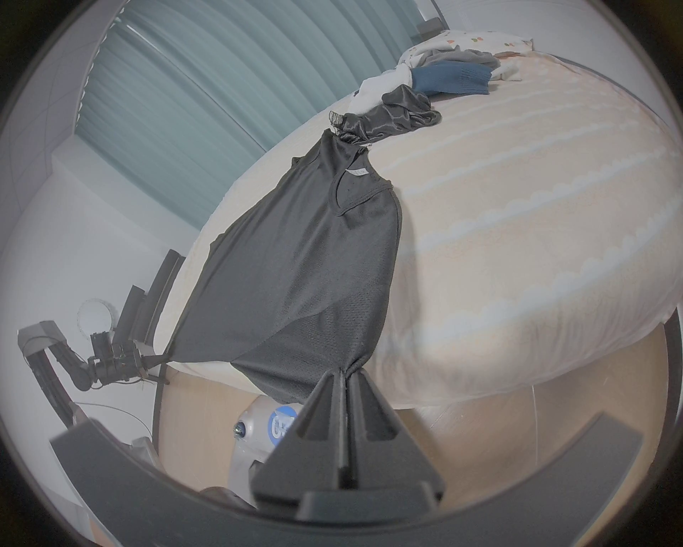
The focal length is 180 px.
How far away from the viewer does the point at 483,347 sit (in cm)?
9.8

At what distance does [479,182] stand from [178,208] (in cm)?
297.1

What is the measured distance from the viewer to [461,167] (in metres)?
0.171

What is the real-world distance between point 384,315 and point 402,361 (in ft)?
0.122

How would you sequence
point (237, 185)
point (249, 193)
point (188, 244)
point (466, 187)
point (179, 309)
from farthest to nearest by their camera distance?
point (188, 244) > point (237, 185) > point (249, 193) > point (179, 309) > point (466, 187)

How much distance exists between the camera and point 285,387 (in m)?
0.139

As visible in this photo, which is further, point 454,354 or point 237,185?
point 237,185

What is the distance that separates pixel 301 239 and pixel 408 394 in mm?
212

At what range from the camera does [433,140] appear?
0.220m

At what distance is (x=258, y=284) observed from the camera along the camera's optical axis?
260mm

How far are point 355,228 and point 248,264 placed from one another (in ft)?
0.710

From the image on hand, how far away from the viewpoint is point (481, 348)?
0.099m

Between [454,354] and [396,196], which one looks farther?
[396,196]

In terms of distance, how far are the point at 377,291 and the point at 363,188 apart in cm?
15.1

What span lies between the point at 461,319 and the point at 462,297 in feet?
0.053

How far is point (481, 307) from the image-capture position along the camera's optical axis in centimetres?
10.8

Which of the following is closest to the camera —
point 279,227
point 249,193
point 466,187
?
point 466,187

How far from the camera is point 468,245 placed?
13.2 cm

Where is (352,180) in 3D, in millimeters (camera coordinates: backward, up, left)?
(-249, 134, -16)

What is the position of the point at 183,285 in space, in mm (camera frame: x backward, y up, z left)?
(-657, -56, 698)

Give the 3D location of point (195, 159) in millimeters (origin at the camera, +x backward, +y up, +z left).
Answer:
(-1403, 1171, 1513)

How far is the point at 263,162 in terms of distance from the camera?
0.978m

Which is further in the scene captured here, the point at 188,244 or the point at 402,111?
the point at 188,244
